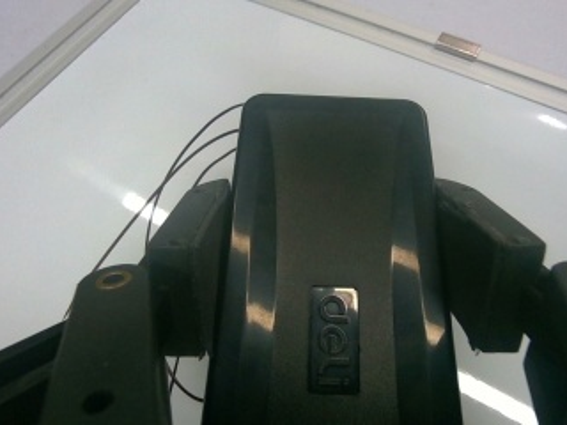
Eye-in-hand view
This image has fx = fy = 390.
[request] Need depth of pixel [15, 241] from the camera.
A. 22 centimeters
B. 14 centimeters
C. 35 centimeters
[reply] B. 14 centimeters
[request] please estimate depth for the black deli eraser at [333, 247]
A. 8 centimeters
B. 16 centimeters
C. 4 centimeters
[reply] A. 8 centimeters
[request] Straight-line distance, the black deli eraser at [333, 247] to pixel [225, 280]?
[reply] 2 centimeters
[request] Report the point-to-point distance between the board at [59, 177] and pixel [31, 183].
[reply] 1 centimeter
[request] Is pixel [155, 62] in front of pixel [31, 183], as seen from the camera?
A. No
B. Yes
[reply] A. No
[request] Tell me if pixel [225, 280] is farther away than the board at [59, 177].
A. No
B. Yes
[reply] A. No
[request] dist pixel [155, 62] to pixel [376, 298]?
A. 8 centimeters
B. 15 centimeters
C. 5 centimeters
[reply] B. 15 centimeters
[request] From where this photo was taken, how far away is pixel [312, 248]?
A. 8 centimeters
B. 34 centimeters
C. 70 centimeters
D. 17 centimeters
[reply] A. 8 centimeters
